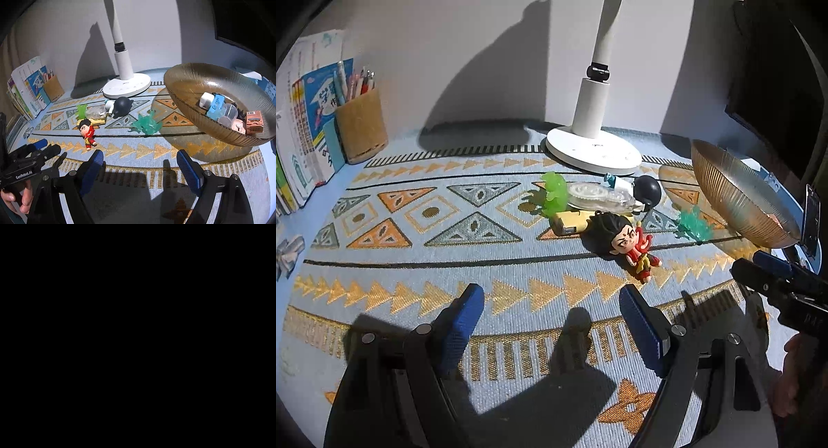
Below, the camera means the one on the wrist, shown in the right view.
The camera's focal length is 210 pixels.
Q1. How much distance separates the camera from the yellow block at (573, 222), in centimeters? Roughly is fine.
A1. Around 18 cm

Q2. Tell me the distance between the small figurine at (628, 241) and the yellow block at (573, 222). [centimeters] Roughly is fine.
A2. Around 5 cm

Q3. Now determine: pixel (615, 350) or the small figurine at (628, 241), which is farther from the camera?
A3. The small figurine at (628, 241)

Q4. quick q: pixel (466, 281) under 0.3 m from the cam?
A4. Yes

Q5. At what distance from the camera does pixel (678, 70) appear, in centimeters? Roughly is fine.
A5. Around 29 cm

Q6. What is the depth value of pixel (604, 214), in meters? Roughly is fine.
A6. Around 0.17 m

